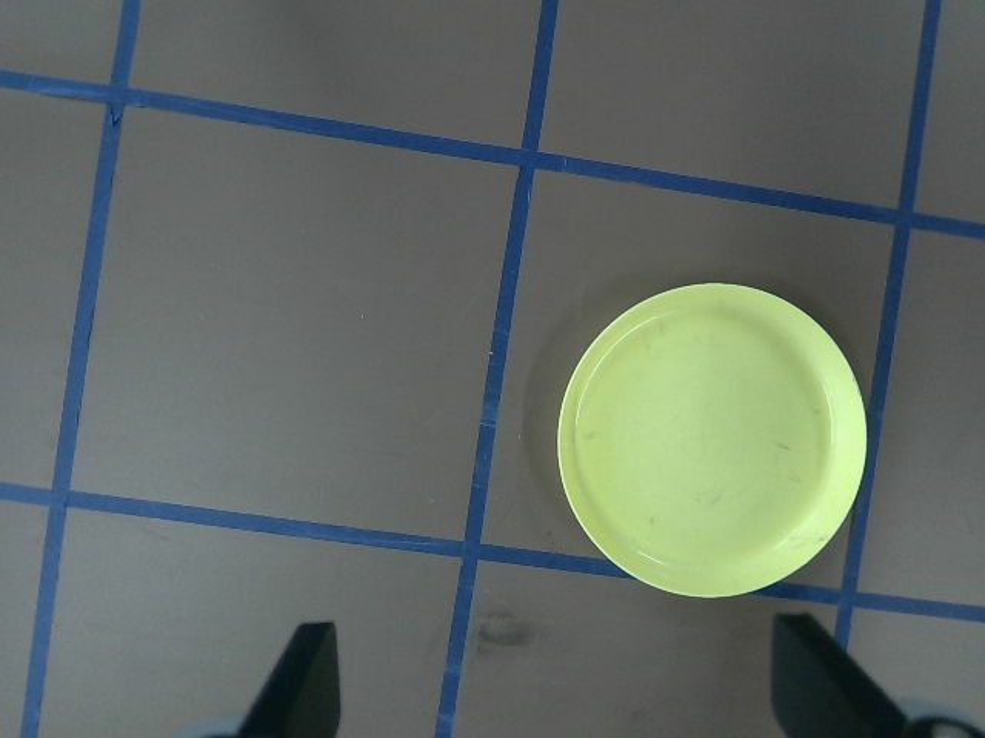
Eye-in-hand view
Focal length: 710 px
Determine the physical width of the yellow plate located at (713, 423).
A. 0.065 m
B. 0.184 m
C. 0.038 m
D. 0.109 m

B. 0.184 m

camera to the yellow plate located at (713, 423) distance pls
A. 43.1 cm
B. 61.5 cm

A. 43.1 cm

